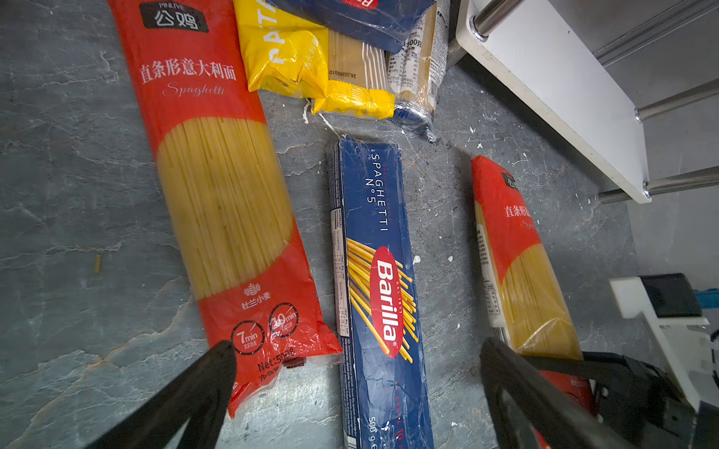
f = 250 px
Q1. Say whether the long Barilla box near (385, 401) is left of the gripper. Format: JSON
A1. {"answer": false}

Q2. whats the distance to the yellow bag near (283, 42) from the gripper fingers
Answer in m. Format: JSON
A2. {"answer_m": 0.212}

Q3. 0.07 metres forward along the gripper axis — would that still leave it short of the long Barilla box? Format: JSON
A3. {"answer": false}

